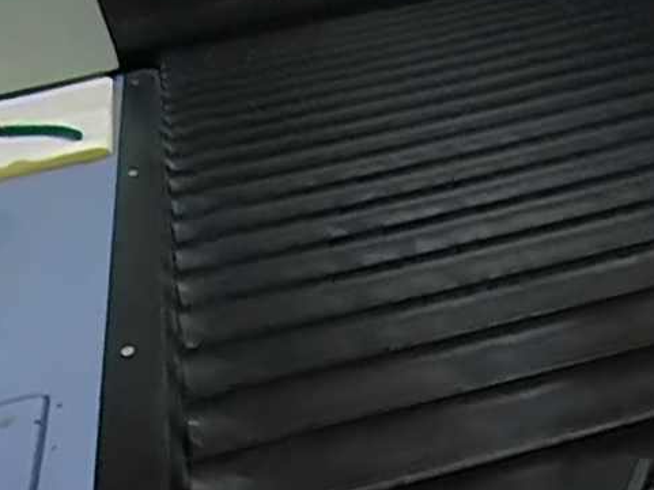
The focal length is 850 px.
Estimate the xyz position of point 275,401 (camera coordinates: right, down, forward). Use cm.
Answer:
(-2.8, 8.4, 45.8)

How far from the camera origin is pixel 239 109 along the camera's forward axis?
2.696 ft

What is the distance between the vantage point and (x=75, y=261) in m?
0.62

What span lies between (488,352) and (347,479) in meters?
0.10

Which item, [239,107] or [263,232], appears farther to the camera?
[239,107]

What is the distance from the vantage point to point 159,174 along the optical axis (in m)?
0.71

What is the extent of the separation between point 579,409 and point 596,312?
2.69 inches

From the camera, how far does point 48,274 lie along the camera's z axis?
2.036 ft

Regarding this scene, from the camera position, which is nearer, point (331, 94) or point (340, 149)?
point (340, 149)

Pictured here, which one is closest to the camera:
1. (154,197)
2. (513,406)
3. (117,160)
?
(513,406)

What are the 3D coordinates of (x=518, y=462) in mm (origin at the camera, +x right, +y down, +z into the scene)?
(85, 97, 376)

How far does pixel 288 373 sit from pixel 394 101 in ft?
1.12

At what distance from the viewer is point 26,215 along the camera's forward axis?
2.332 feet

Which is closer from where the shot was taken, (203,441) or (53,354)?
(203,441)

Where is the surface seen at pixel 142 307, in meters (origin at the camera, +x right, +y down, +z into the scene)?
(-0.117, 0.039, 0.538)

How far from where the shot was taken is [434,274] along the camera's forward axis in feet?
1.74

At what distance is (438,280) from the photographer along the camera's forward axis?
1.743 ft

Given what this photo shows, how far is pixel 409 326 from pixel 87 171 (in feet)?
1.26

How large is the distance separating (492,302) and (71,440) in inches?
9.63

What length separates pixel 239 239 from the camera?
0.59m

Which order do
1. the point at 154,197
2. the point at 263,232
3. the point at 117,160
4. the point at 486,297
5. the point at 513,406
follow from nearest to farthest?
the point at 513,406
the point at 486,297
the point at 263,232
the point at 154,197
the point at 117,160

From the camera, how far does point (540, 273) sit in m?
0.50

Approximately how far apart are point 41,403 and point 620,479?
304 millimetres
